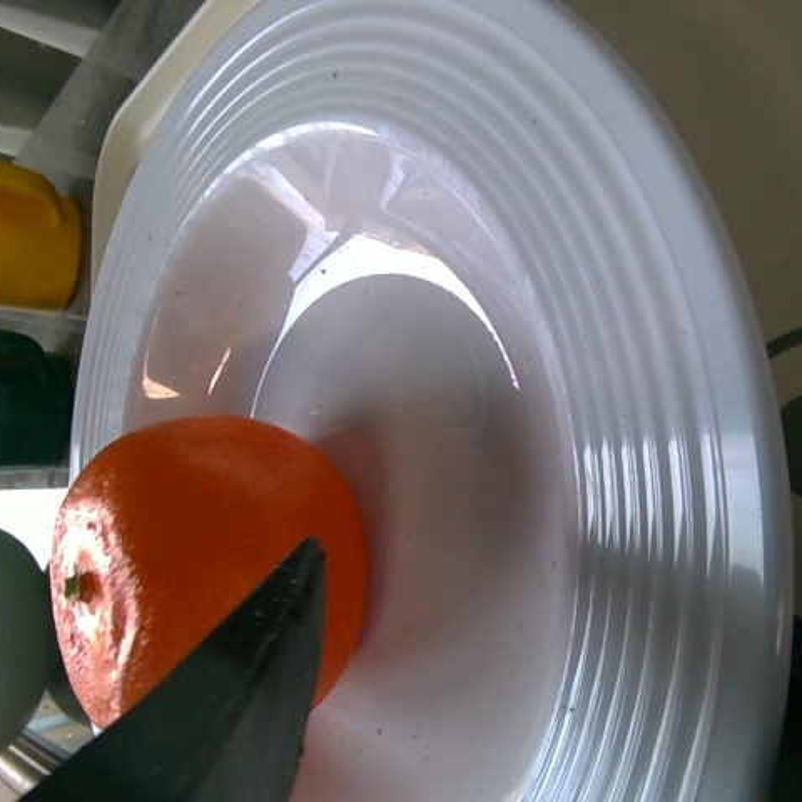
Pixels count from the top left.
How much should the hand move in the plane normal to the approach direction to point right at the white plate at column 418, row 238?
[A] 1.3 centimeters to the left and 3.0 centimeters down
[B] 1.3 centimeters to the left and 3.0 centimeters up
B
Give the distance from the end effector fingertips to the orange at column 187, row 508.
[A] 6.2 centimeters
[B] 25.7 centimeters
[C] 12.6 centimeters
A
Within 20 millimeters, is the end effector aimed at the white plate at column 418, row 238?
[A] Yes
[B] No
B
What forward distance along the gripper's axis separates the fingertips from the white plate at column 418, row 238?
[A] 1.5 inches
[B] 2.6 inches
B
